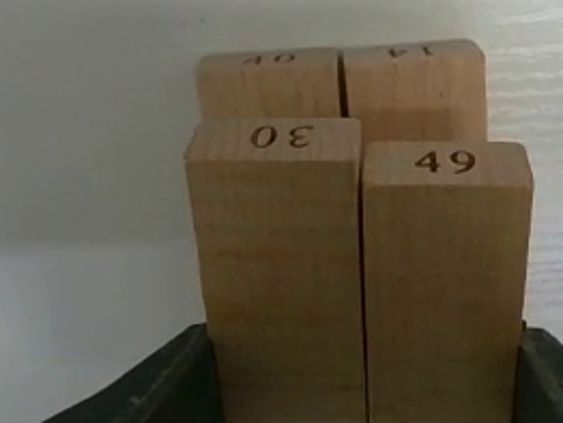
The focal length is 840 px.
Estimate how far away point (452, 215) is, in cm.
12.2
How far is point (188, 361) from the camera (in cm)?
12.3
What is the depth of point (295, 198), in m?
0.122
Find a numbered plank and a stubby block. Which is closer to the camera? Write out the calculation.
Numbered plank: pixel (271, 181), depth ≈ 12.1 cm
Stubby block: pixel (413, 91), depth ≈ 14.9 cm
Comparison: 12.1 < 14.9
Answer: numbered plank
